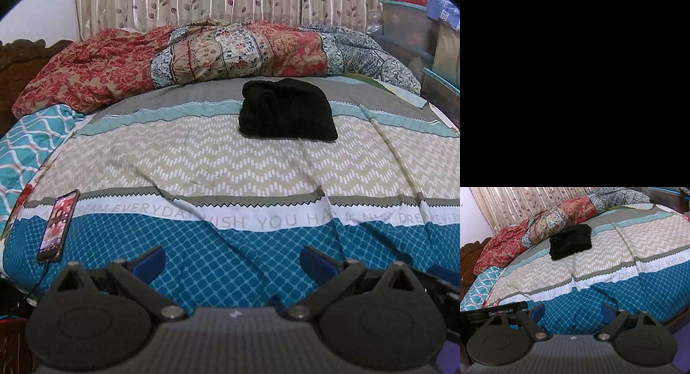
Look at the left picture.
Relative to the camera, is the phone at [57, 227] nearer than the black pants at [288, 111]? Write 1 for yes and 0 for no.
1
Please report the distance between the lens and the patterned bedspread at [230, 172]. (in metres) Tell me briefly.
The patterned bedspread at [230, 172] lies at roughly 0.343 m from the camera.
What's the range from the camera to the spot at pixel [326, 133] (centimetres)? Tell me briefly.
From where the picture was taken, the spot at pixel [326, 133] is about 37.7 cm away.
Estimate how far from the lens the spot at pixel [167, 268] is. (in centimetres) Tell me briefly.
Looking through the camera, the spot at pixel [167, 268] is about 22.7 cm away.
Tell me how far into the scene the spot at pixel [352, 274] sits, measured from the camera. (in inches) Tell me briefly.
The spot at pixel [352, 274] has a depth from the camera of 3.1 in.
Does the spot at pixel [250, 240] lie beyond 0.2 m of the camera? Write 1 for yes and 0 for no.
1
